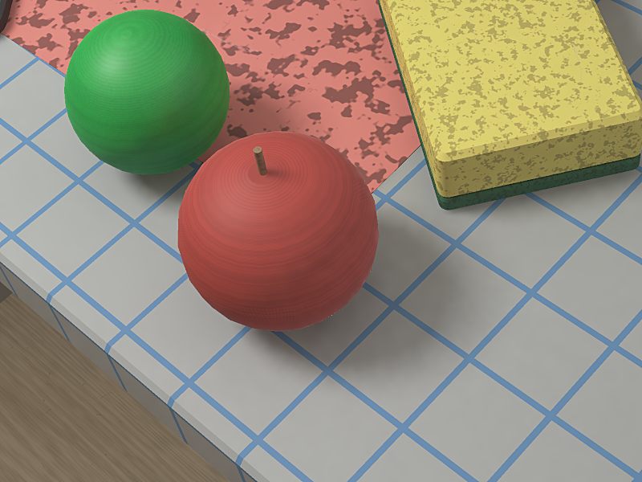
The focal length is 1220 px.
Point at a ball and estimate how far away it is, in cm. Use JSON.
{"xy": [147, 91], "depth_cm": 39.6}
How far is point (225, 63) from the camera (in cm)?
46.9
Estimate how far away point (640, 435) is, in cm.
35.7
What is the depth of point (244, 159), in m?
0.36
